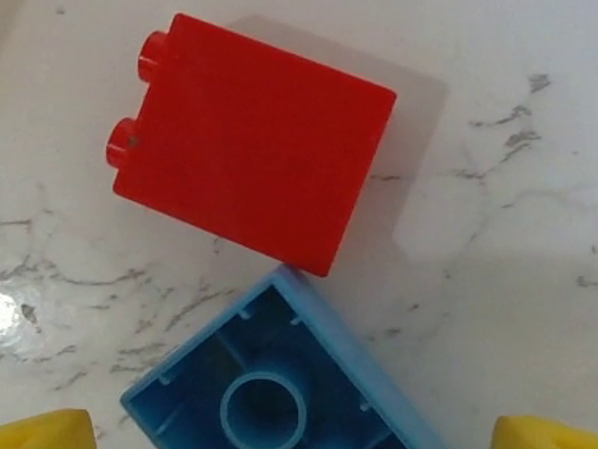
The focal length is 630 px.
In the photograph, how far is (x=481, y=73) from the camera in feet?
0.36

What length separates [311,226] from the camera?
10.0 cm

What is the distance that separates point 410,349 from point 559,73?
56 mm

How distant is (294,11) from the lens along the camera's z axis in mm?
113

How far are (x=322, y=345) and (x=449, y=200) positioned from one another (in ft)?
0.12

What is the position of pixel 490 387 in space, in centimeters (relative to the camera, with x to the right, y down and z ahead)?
(3.4, 2.9, 11.3)

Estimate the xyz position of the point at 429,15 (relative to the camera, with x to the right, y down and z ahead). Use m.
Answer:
(0.023, -0.037, 0.110)

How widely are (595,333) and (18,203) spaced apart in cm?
11.0

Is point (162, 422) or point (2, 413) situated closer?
point (162, 422)

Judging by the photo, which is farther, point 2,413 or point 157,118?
point 2,413

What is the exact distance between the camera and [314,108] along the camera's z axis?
0.322 feet

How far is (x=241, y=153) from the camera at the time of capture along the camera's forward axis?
100 millimetres

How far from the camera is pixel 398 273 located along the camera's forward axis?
0.11m

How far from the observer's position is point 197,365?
0.338ft

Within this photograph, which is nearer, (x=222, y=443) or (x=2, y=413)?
(x=222, y=443)

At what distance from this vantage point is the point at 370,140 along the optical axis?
0.10 m

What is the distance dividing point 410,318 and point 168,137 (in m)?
0.05

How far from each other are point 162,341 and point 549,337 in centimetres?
7.1

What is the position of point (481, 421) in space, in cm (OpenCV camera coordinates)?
(3.3, 3.5, 11.4)

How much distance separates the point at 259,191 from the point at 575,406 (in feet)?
0.22

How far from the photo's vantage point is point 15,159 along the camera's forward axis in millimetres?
120
